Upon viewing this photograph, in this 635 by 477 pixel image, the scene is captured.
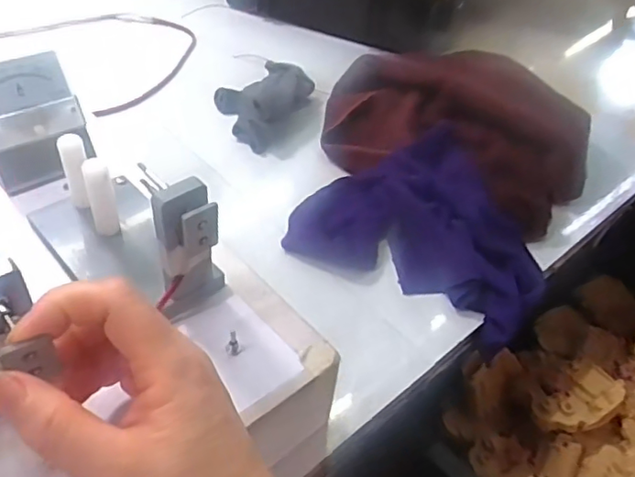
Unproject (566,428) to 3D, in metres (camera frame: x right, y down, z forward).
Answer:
(0.269, 0.205, 0.632)

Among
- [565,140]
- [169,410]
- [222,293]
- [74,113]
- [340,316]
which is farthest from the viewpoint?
[565,140]

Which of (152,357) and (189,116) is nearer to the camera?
(152,357)

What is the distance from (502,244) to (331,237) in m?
0.141

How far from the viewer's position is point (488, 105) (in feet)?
1.974

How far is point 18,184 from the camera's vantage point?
397mm

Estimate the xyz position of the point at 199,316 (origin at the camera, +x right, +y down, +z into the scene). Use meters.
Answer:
(-0.070, 0.046, 0.345)

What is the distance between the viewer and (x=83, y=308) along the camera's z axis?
0.230 metres

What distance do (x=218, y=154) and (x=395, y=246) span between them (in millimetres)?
198

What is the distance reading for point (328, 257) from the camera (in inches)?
18.58

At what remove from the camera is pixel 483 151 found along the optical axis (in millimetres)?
556

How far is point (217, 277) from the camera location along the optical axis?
0.356m

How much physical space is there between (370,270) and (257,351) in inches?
6.69

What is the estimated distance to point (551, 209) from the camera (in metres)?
0.548

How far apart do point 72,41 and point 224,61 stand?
0.572 ft

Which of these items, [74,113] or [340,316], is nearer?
[74,113]

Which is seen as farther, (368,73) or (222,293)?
(368,73)

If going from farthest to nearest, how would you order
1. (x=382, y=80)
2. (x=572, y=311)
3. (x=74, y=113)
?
(x=572, y=311)
(x=382, y=80)
(x=74, y=113)

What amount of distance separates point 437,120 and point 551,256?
0.169 m

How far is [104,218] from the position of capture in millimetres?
360

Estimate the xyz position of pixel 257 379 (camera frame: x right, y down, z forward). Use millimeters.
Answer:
(-32, 76, 316)

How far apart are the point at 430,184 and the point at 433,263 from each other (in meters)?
0.078

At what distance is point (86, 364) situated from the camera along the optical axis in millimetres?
259
